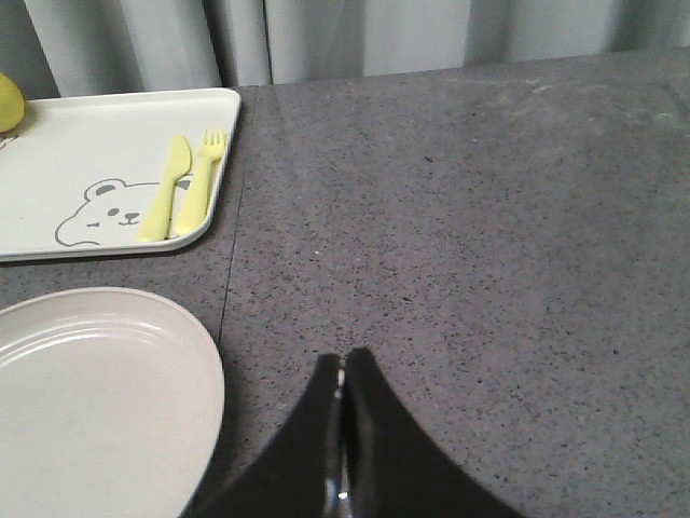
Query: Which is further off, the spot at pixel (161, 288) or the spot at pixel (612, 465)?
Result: the spot at pixel (161, 288)
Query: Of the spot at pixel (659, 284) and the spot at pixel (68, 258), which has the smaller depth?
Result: the spot at pixel (659, 284)
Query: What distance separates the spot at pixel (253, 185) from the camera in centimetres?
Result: approximately 47.3 centimetres
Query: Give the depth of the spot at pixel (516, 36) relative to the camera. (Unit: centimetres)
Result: approximately 63.8 centimetres
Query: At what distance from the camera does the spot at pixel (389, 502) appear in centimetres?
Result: approximately 6.3 centimetres
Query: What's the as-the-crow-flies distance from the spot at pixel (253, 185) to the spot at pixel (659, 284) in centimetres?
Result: approximately 32.1 centimetres
